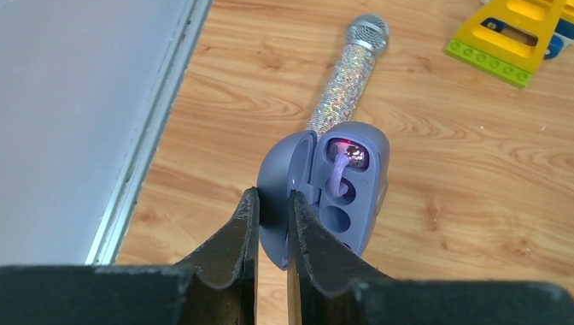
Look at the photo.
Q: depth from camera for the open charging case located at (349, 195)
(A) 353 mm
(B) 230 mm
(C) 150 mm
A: (C) 150 mm
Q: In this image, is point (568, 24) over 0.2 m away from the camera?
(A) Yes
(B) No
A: (A) Yes
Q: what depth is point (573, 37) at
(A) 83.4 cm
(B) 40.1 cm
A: (B) 40.1 cm
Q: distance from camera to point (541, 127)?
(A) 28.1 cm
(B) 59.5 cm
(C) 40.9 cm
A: (C) 40.9 cm
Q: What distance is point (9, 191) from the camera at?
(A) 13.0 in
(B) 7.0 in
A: (A) 13.0 in
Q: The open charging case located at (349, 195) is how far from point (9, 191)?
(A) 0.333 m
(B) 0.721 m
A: (A) 0.333 m
